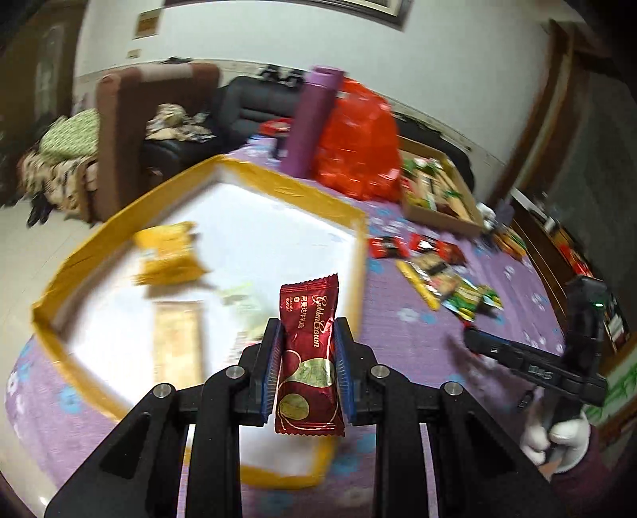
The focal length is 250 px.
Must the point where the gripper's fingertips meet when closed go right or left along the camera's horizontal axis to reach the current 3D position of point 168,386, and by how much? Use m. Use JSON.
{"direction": "left", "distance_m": 0.046}

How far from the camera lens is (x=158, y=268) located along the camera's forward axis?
0.562 feet

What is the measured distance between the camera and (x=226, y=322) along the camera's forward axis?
7.41 inches

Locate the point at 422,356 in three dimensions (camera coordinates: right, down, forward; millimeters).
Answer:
(122, 100, 224)

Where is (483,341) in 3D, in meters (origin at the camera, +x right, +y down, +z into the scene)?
(0.168, 0.076, 0.179)

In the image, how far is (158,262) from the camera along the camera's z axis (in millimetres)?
173

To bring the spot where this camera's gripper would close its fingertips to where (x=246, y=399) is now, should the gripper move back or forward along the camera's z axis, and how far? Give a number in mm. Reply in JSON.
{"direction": "back", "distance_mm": 63}

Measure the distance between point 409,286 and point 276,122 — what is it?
21.19 inches

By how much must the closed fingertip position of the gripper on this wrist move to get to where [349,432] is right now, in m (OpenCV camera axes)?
(0.033, 0.096, 0.022)

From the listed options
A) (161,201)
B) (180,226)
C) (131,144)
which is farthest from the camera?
(131,144)

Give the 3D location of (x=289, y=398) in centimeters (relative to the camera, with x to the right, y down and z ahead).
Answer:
(-0.7, 5.9, 9.4)

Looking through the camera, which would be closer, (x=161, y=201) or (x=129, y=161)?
(x=161, y=201)

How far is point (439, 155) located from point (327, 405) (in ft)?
2.318

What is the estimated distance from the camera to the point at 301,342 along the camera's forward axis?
11.1 cm

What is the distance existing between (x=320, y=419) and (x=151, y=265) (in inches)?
6.59

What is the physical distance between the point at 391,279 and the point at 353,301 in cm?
11.4

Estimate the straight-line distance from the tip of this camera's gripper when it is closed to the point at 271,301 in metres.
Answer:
0.094

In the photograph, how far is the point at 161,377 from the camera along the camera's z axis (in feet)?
0.422

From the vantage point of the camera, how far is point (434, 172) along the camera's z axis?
51.5 cm

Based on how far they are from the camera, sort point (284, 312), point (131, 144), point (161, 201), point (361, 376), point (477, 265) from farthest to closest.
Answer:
point (131, 144) > point (477, 265) > point (161, 201) > point (284, 312) > point (361, 376)

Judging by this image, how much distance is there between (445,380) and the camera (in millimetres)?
206

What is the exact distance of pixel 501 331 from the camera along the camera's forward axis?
0.934 ft

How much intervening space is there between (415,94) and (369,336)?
1.793 m

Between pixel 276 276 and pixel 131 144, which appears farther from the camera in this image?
pixel 131 144

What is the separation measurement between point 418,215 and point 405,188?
0.259 ft

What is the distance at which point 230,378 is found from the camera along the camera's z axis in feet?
0.237
